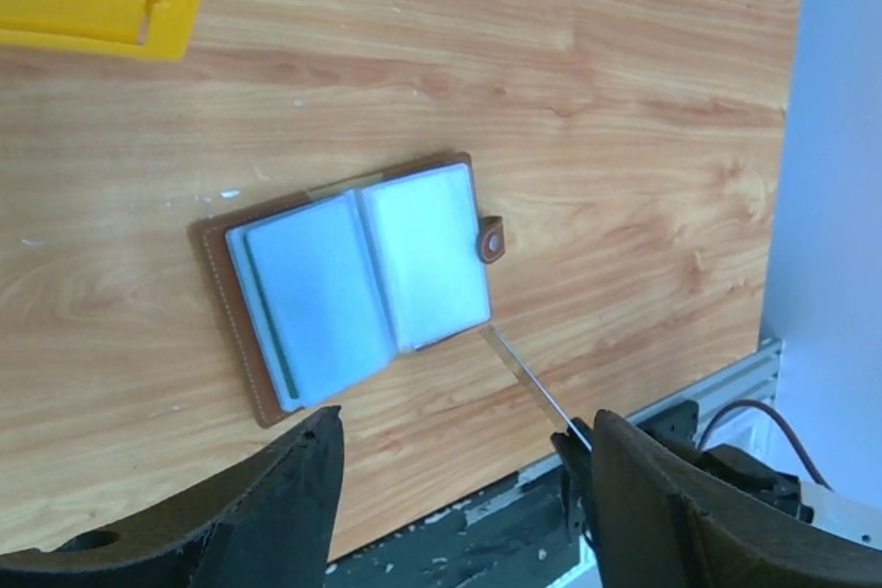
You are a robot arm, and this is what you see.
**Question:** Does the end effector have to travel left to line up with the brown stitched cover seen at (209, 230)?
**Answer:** yes

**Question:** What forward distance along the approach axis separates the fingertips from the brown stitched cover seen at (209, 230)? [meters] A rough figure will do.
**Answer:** 0.13

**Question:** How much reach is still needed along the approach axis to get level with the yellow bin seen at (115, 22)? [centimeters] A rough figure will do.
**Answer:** 13

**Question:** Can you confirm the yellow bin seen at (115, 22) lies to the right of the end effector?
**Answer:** no

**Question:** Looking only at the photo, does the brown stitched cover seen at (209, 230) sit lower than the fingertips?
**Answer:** no

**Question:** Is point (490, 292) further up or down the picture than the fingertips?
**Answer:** up

